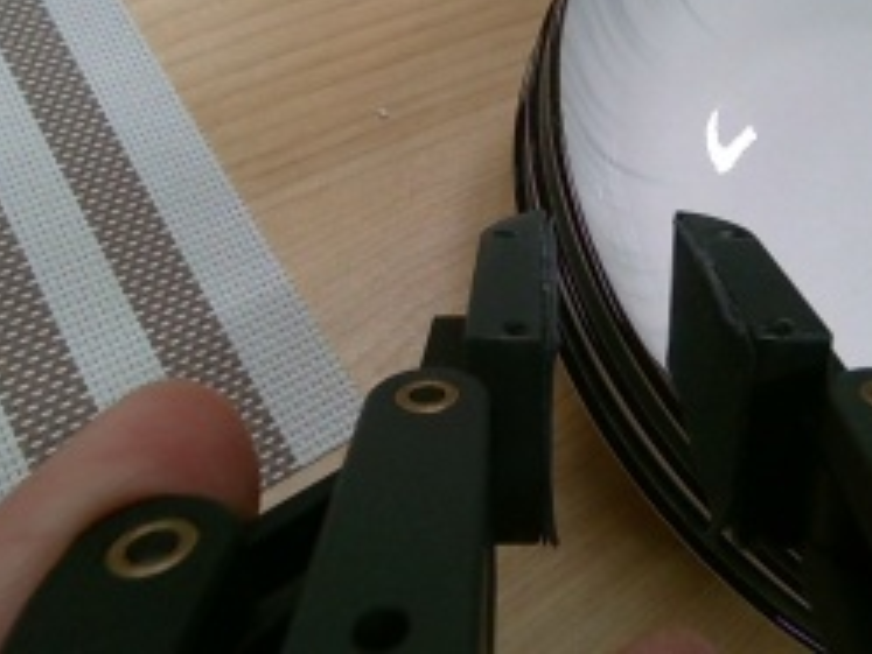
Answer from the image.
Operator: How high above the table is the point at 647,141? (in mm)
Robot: 20
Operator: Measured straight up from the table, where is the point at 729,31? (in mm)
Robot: 25
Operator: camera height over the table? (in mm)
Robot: 136
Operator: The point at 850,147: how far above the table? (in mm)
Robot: 17
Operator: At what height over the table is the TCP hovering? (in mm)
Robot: 41
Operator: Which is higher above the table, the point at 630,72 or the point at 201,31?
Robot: point at 630,72
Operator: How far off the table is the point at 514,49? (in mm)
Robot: 0
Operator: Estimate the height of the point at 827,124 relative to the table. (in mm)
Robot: 18
